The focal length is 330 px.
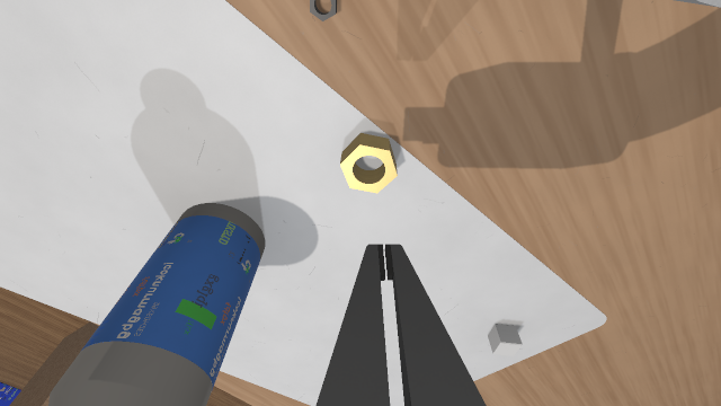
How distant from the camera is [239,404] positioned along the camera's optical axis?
2.193m

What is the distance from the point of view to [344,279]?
11.70 inches

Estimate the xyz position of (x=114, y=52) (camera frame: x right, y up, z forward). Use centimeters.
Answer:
(-13.9, 8.5, 18.9)

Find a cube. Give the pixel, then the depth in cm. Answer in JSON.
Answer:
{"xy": [505, 340], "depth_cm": 31.5}

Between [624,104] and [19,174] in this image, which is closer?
[624,104]

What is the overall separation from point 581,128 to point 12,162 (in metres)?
0.383

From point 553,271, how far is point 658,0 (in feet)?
0.647

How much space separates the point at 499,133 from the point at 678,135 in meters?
0.110

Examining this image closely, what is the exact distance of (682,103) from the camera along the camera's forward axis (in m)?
0.196

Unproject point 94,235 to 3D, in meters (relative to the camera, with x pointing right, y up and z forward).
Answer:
(-0.219, -0.026, 0.275)

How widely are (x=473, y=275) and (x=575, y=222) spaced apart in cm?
8.8

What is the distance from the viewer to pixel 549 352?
35.7 cm

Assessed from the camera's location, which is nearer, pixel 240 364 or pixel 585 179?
pixel 585 179

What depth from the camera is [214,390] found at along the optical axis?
208.8 centimetres

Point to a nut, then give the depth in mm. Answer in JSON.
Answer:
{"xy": [368, 176], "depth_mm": 223}

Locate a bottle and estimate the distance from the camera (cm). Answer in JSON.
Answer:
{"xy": [171, 317], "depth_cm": 17.6}

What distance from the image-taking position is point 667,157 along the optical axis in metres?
0.216

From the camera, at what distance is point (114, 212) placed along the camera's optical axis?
0.260 m

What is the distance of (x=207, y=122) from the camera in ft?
0.697

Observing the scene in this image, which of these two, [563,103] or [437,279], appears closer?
[563,103]
